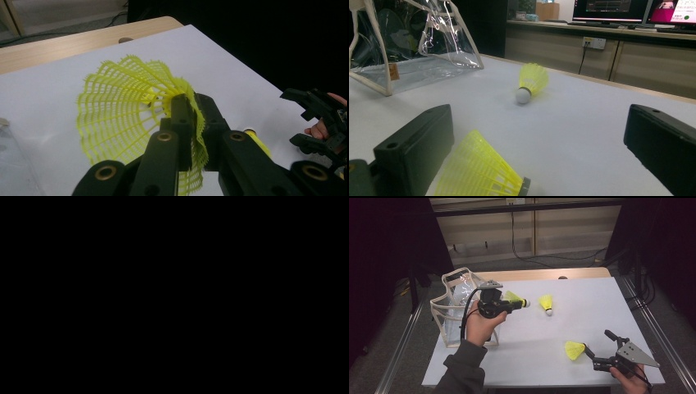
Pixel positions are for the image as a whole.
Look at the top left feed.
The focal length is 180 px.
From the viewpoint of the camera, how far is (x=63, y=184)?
237 millimetres

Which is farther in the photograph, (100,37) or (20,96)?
(100,37)

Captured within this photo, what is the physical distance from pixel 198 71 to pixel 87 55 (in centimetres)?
27.0

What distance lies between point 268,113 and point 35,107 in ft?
1.597

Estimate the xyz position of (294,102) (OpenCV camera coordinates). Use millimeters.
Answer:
(334, 12, 490)

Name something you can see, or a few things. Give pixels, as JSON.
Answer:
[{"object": "yellow shuttlecock", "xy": [132, 110]}]

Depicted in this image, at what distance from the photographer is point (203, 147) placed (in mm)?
80

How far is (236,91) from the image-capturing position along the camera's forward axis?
1.502ft

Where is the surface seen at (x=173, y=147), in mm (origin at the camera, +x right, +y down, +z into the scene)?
(0, 19, 67)

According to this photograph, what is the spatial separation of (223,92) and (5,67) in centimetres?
46.9

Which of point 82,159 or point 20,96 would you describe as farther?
point 20,96

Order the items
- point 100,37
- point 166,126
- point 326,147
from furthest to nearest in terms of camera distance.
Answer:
point 100,37 → point 326,147 → point 166,126

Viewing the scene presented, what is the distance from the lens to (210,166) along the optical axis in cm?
7.9

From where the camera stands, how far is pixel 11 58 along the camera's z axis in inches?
14.40

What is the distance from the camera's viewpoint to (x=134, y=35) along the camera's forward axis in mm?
533

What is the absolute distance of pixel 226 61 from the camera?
53.1 cm

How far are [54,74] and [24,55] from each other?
0.105m

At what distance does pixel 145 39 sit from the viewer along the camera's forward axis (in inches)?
19.52
